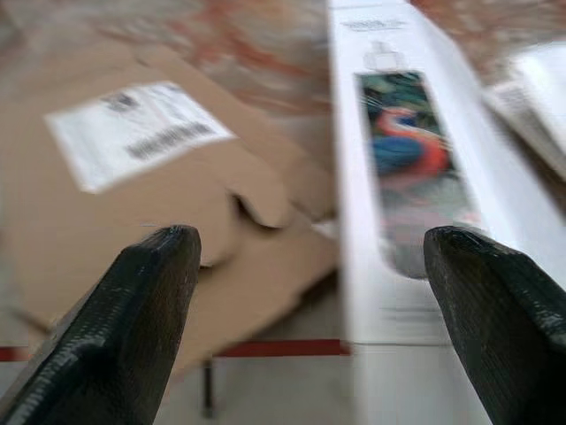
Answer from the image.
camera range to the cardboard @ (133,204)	18.2 centimeters.
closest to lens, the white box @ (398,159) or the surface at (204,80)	The white box @ (398,159).
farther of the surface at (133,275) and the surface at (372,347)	The surface at (372,347).
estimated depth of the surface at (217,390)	13.2 centimeters.
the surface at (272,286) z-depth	14.9 centimeters.
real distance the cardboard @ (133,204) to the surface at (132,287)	12.9 centimeters.
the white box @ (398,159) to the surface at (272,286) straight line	7.4 centimeters.
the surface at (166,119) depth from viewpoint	23.6 centimeters.
